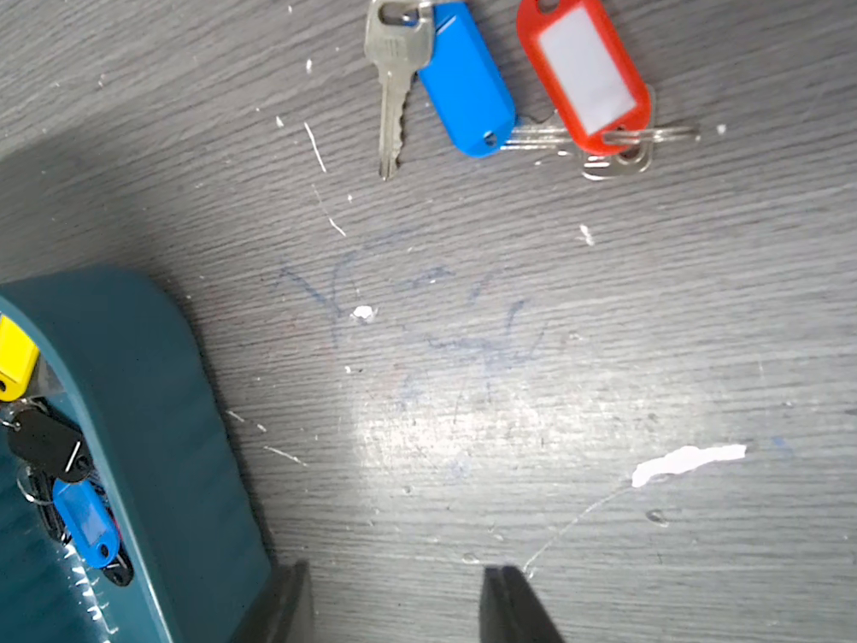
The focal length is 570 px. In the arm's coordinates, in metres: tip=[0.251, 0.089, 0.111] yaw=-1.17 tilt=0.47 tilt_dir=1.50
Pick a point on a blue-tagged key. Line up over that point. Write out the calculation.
Blue-tagged key: at (464, 73)
Spot straight below the gripper: (545, 353)
Error right in the image ~ -0.027 m
Error up in the image ~ 0.081 m
Image right, in the arm's axes = (cos(yaw), sin(yaw)) = (cos(-1.17), sin(-1.17)) = (0.390, -0.921)
Image up, in the arm's axes = (-sin(yaw), cos(yaw)) = (0.921, 0.390)
Move = error right * image right + error up * image up = -0.027 * (0.390, -0.921) + 0.081 * (0.921, 0.390) = (0.064, 0.056) m
Goal = tip + move = (0.251, 0.089) + (0.064, 0.056) = (0.315, 0.145) m
Length of the move = sqrt(0.064**2 + 0.056**2) = 0.085 m
Lined up to begin with (within 0.02 m)? 0.085 >= 0.02, so no
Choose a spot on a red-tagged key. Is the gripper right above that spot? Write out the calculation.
Red-tagged key: at (583, 58)
Spot straight below the gripper: (545, 353)
Error right in the image ~ 0.006 m
Error up in the image ~ 0.084 m
Image right, in the arm's axes = (cos(yaw), sin(yaw)) = (cos(-1.17), sin(-1.17)) = (0.390, -0.921)
Image up, in the arm's axes = (-sin(yaw), cos(yaw)) = (0.921, 0.390)
Move = error right * image right + error up * image up = 0.006 * (0.390, -0.921) + 0.084 * (0.921, 0.390) = (0.080, 0.027) m
Goal = tip + move = (0.251, 0.089) + (0.080, 0.027) = (0.331, 0.116) m
Length of the move = sqrt(0.080**2 + 0.027**2) = 0.084 m
Lined up (within 0.02 m)? 0.084 >= 0.02, so no
